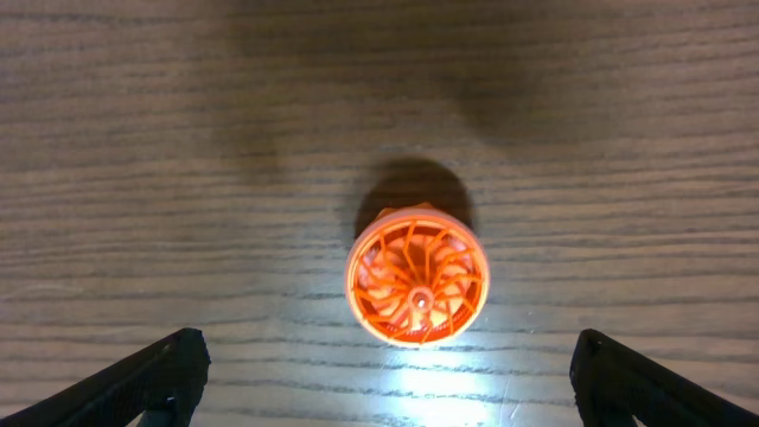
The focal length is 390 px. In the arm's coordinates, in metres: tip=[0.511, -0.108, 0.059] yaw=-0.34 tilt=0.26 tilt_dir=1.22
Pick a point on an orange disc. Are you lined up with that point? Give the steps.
Orange disc: at (418, 272)
Where the gripper would land: (379, 286)
Offset right in the picture ≈ 0.013 m
Offset up in the picture ≈ 0.006 m
Picture right, in the arm's axes = (cos(yaw), sin(yaw)) = (cos(-0.34), sin(-0.34)) = (0.943, -0.333)
Picture up, in the arm's axes = (-sin(yaw), cos(yaw)) = (0.333, 0.943)
Move = offset right × picture right + offset up × picture up = 0.013 × (0.943, -0.333) + 0.006 × (0.333, 0.943) = (0.014, 0.001) m
Goal = tip + move = (0.511, -0.108) + (0.014, 0.001) = (0.525, -0.107) m
Distance to move = √(0.014² + 0.001²) = 0.014 m
Lined up (within 0.02 m)? 0.014 < 0.02, so yes
